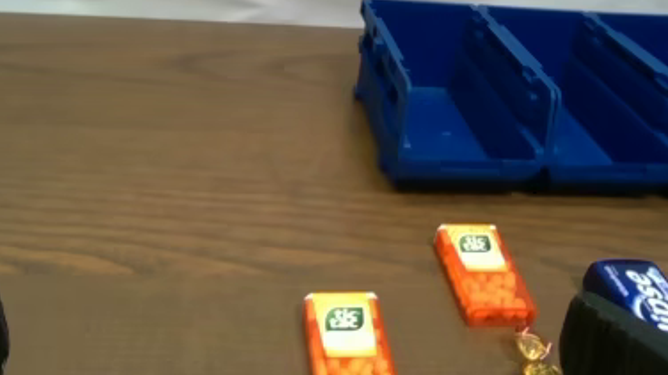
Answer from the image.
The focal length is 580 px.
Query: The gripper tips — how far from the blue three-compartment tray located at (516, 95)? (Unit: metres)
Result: 0.354
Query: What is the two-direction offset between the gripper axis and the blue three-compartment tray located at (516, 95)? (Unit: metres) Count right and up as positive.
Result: (0.152, -0.094)
